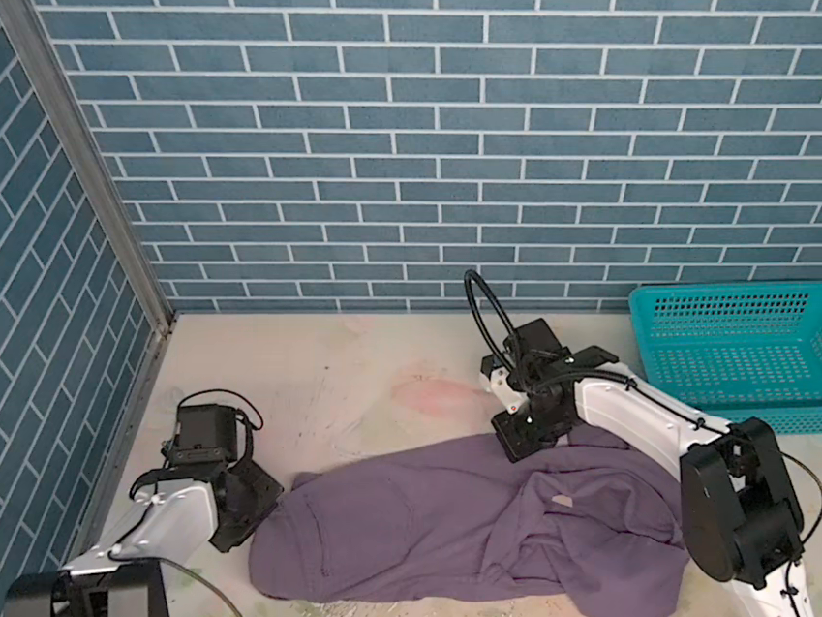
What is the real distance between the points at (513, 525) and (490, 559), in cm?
5.6
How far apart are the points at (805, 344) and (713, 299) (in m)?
0.188
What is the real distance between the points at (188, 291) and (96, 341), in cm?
20.2
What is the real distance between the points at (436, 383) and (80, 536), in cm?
56.2
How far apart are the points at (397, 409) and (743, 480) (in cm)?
57.5
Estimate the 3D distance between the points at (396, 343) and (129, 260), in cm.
45.1
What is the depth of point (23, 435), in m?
0.883
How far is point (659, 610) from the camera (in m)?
0.889
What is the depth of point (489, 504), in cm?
97.4
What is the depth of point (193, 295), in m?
1.240
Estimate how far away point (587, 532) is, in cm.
95.0
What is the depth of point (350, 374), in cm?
115.7
